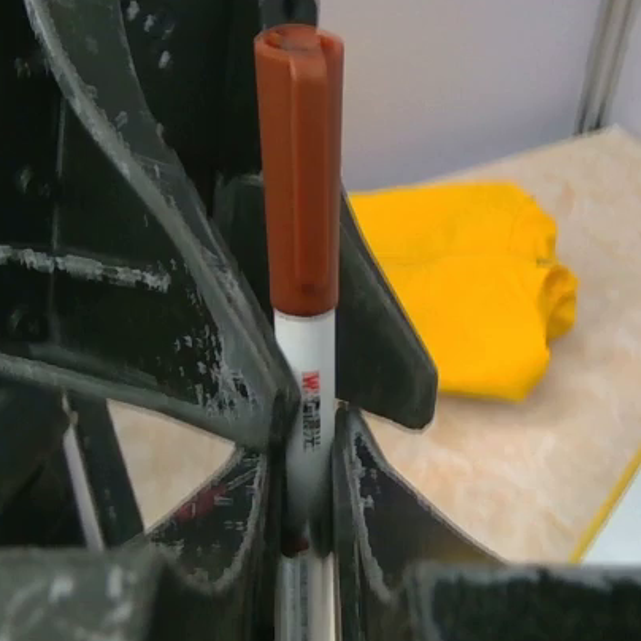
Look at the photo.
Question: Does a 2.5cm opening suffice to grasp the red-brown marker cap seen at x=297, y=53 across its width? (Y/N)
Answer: Y.

